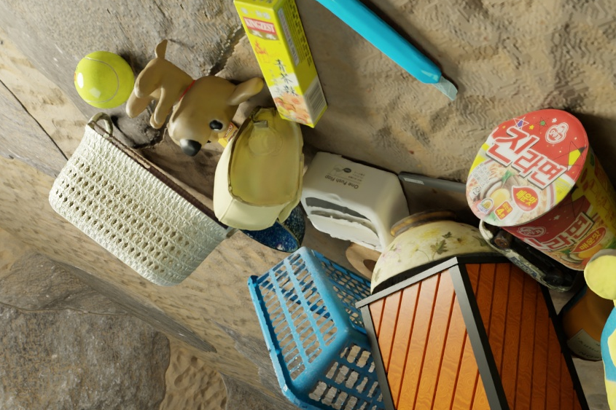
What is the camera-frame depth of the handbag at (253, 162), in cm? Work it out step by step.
Edges: (259, 107), (259, 230)
True size across the view ≈ 13.2 cm
Size in pixels = 230 − 107 = 123 px
Focal length ≈ 670 px
Distance = focal length × true size ÷ size in pixels = 670 × 13.2 ÷ 123 = 71.9 cm
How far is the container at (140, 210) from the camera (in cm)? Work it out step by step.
Edges: (72, 153), (196, 268)
True size across the view ≈ 23.5 cm
Size in pixels = √((196 − 72)² + (268 − 153)²) = 169 px
Distance = focal length × true size ÷ size in pixels = 670 × 23.5 ÷ 169 = 93.2 cm
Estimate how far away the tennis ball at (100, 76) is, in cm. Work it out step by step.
Edges: (73, 79), (134, 79)
True size across the view ≈ 7.0 cm
Size in pixels = 134 − 73 = 61 px
Distance = focal length × true size ÷ size in pixels = 670 × 7.0 ÷ 61 = 76.9 cm
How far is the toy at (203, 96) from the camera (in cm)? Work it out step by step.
Edges: (140, 71), (236, 130)
True size across the view ≈ 11.5 cm
Size in pixels = √((236 − 140)² + (130 − 71)²) = 113 px
Distance = focal length × true size ÷ size in pixels = 670 × 11.5 ÷ 113 = 68.2 cm
